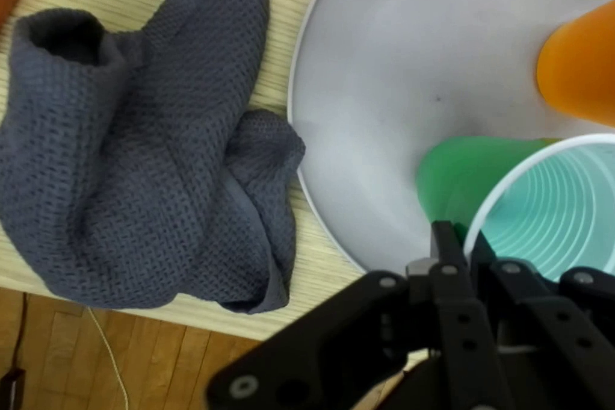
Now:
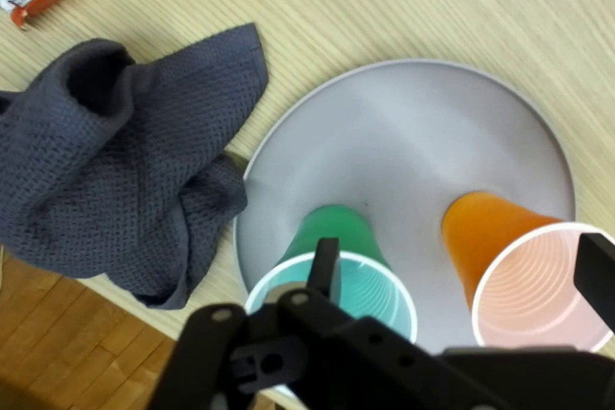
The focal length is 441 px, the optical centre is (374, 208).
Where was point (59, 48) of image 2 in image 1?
hidden
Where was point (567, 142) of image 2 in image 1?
out of view
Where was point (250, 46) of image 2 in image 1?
out of view
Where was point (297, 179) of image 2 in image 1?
[347, 101]
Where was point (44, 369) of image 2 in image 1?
out of view
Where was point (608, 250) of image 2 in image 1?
on the gripper
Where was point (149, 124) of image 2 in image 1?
[159, 93]
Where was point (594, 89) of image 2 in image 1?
out of view
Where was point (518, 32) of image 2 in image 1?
out of view
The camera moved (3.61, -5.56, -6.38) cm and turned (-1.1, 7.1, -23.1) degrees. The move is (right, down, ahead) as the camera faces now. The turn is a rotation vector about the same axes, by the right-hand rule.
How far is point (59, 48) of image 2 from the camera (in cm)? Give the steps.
In image 1: hidden, so can't triangulate
Depth by eye ≈ 28.4 cm
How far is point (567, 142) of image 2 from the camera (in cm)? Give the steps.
In image 1: out of view, so can't triangulate
Depth by eye ≈ 34.0 cm
